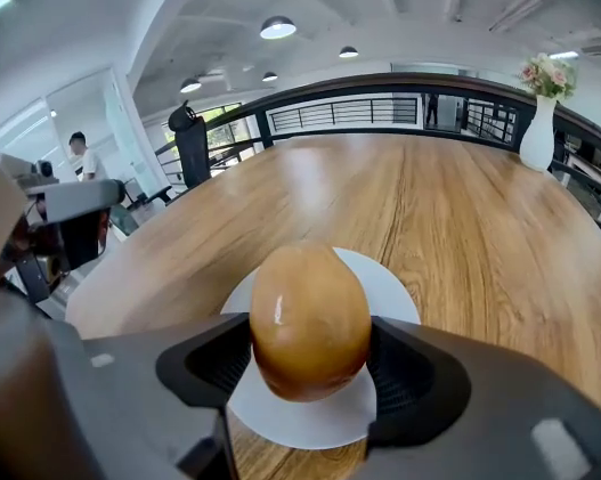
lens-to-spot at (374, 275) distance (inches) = 5.5
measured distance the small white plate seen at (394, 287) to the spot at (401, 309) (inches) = 0.8
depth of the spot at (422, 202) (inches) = 8.1
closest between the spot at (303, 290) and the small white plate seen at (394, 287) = spot at (303, 290)
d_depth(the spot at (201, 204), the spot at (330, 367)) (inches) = 11.6
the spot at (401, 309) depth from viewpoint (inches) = 4.4
